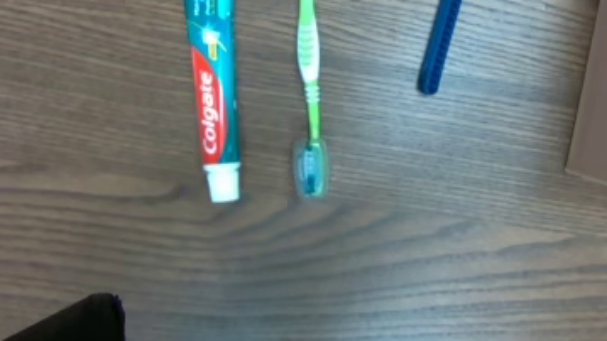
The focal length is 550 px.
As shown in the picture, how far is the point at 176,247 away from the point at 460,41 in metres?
0.216

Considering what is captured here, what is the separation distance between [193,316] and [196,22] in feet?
0.586

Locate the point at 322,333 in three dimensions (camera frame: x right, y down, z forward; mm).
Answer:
(13, 102, 357)

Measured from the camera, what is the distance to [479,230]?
0.341m

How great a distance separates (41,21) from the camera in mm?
347

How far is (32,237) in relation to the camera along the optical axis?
0.363 m

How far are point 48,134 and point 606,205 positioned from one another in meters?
0.349

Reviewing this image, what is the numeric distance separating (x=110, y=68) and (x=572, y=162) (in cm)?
28.9

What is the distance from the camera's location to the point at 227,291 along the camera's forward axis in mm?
358

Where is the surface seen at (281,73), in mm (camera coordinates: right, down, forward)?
(-12, -60, 339)

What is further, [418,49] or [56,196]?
[56,196]

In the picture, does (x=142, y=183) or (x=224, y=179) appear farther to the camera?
(x=142, y=183)

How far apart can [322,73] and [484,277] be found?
16.6cm

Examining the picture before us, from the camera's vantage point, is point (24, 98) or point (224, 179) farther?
point (24, 98)

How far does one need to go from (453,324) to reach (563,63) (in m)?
0.182

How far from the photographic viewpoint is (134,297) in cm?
36.3

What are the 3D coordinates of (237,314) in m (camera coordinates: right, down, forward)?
(-0.039, 0.089, 0.360)

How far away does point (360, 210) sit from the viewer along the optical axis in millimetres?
346

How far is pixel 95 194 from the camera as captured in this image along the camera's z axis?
35.7 cm

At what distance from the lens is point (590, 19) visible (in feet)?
1.048

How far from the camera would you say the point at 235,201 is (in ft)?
1.151
